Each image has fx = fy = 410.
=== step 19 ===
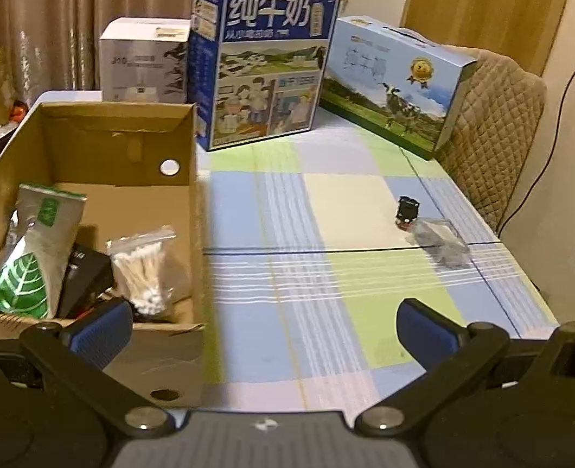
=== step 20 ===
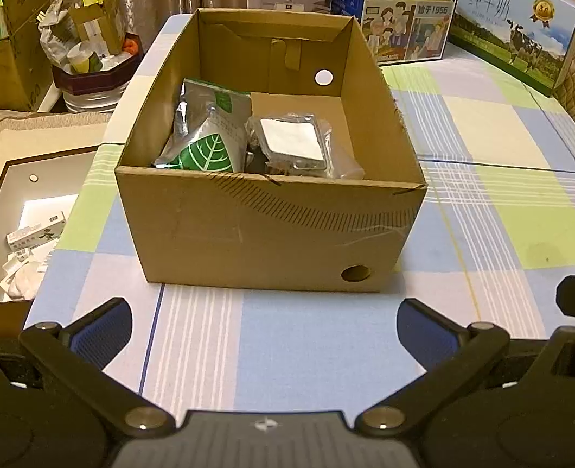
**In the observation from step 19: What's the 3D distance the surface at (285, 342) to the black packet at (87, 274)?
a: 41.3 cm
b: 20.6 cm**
b

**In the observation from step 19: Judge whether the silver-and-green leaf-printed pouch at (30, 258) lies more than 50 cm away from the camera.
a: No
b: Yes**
a

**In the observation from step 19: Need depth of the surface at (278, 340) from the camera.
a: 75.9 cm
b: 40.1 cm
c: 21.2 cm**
b

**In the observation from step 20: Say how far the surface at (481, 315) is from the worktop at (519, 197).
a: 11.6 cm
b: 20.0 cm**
b

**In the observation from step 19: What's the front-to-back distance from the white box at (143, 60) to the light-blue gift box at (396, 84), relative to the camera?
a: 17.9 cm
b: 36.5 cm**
a

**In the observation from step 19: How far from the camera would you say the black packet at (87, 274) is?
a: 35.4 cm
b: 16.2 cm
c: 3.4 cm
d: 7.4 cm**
a

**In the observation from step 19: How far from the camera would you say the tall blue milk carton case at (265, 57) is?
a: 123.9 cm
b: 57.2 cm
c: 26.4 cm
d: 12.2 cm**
b

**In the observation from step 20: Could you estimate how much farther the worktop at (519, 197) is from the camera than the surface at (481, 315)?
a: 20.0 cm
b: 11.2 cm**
b

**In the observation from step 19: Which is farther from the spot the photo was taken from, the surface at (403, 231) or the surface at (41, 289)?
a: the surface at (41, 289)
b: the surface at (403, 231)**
b

